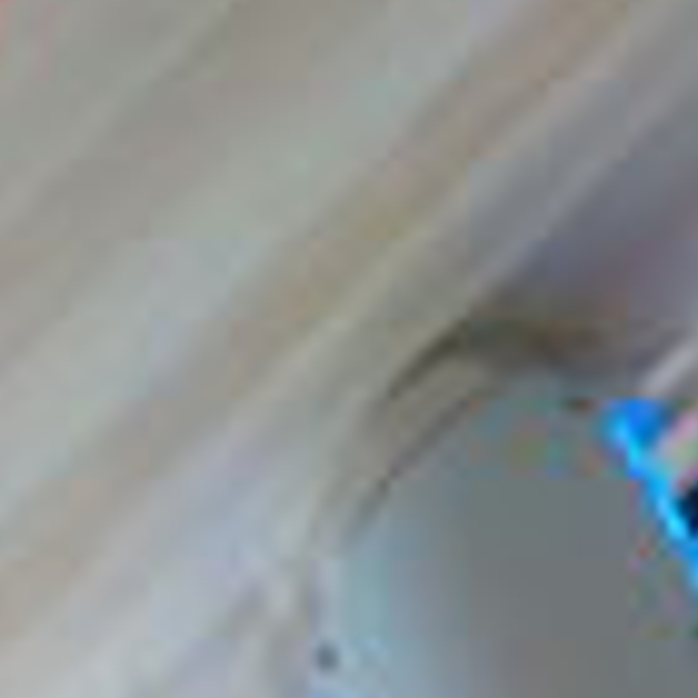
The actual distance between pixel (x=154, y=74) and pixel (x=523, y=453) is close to 18 centimeters.
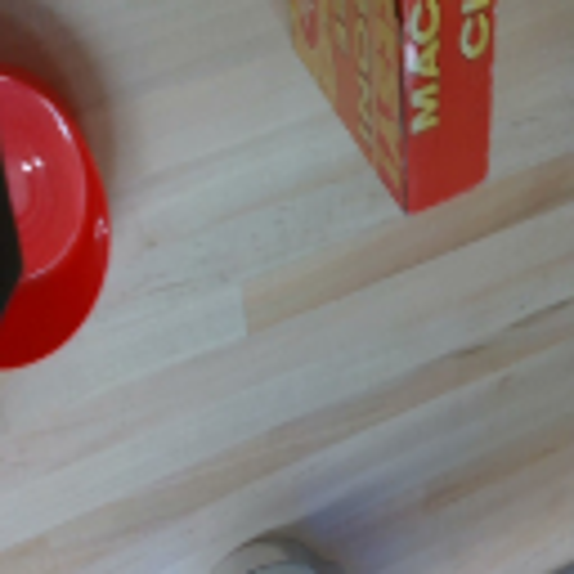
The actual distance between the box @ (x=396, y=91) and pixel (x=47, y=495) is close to 34 centimeters.
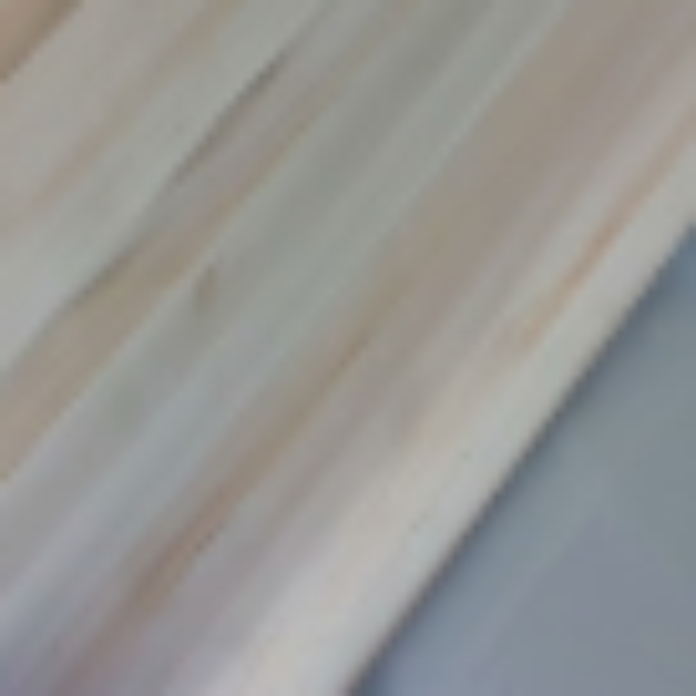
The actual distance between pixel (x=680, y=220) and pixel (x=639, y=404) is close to 9 centimeters.
